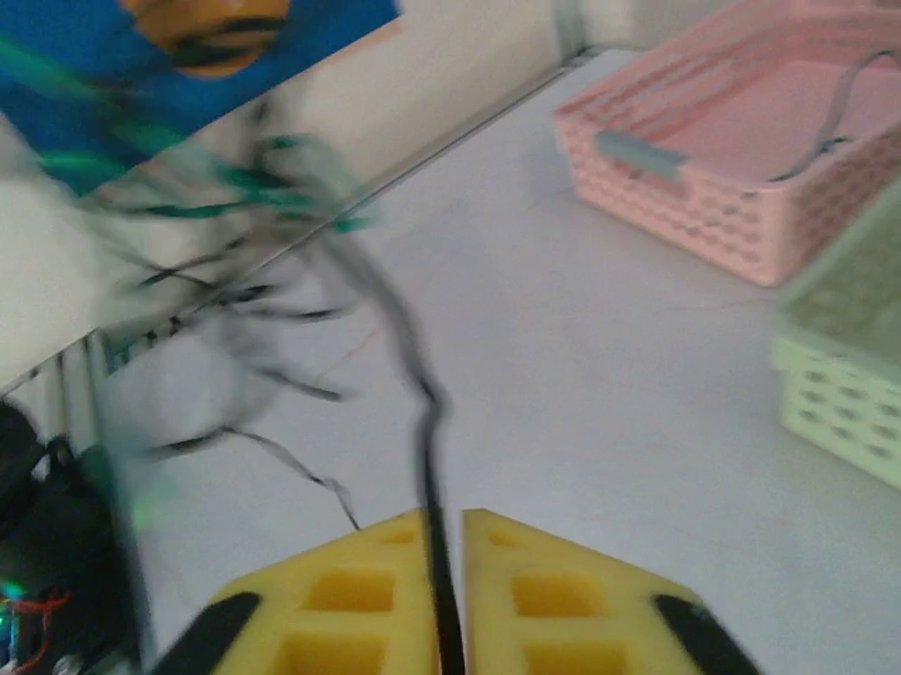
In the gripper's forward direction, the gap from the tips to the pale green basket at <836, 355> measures 11.8 centimetres.
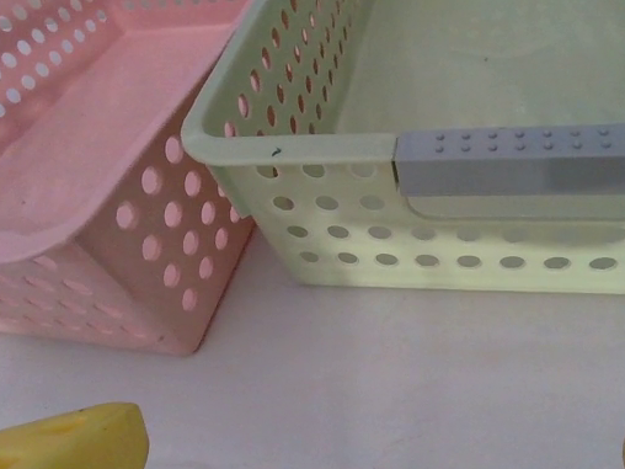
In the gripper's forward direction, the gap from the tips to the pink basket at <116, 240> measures 5.6 centimetres.
